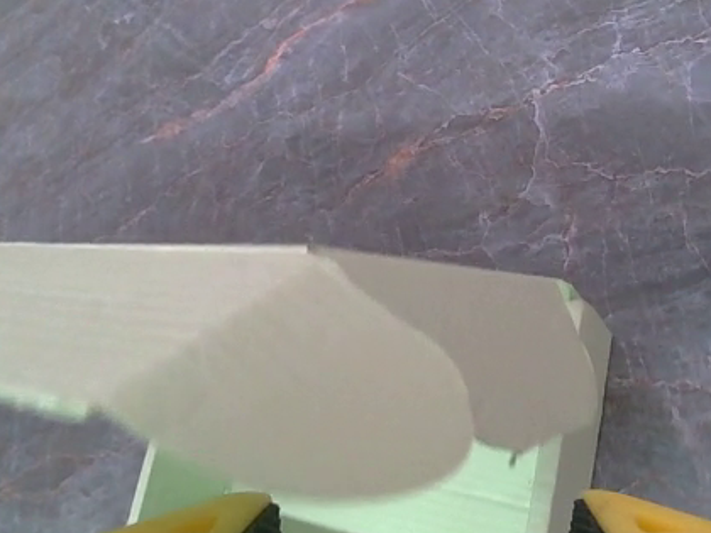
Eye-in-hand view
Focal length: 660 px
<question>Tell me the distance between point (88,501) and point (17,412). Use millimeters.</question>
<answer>90 mm</answer>
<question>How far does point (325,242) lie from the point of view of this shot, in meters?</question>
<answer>0.286 m</answer>
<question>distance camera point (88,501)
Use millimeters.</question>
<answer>320 mm</answer>
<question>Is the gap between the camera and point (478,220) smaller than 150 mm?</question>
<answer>nope</answer>
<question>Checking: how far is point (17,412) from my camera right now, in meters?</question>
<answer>0.380 m</answer>
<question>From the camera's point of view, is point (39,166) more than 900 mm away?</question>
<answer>nope</answer>
